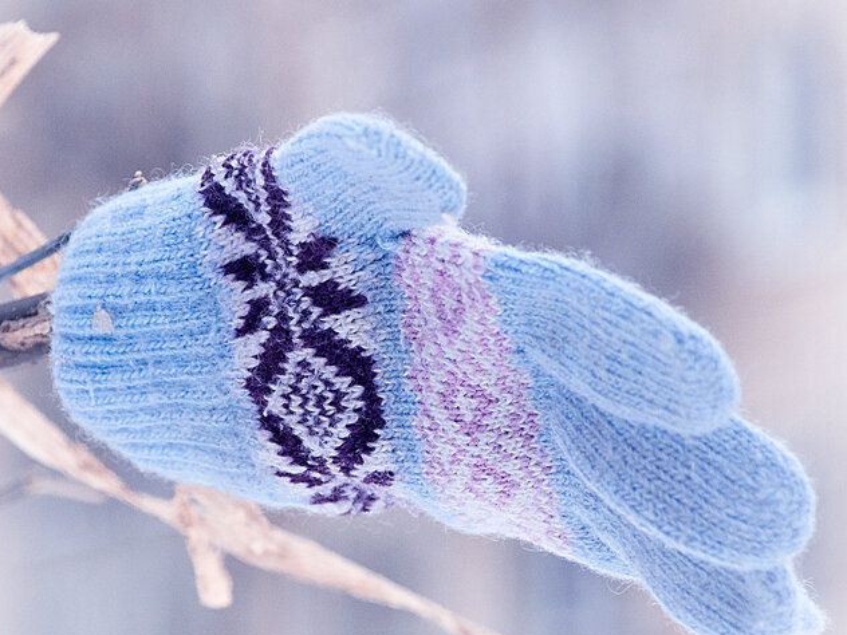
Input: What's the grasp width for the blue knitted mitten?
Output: 0.090 metres wide.
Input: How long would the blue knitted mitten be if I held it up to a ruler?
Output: About 0.205 metres, I think.
